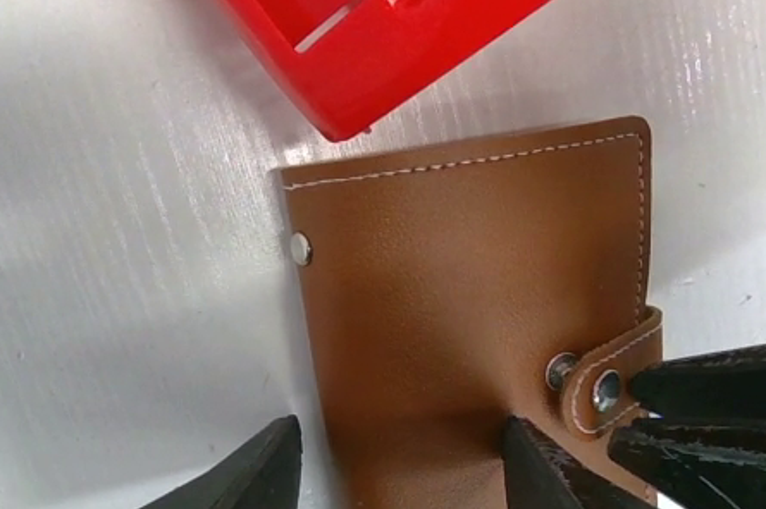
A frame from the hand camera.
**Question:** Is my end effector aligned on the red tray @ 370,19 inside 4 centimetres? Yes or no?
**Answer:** no

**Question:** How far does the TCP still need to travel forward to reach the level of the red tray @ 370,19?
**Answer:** approximately 1.5 centimetres

